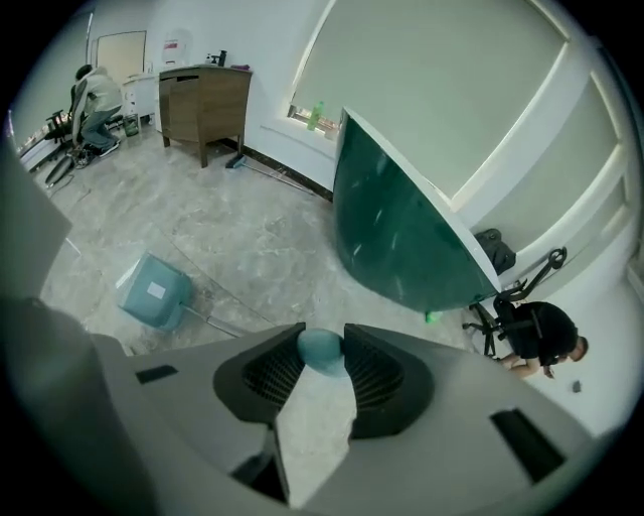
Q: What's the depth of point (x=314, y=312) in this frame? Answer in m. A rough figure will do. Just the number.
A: 0.68
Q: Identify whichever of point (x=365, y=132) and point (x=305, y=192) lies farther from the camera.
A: point (x=305, y=192)
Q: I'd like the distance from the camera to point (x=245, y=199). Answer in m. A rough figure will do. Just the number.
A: 0.94
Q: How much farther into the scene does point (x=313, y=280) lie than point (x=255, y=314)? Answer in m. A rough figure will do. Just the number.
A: 0.20
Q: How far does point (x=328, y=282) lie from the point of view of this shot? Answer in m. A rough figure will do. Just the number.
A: 0.81
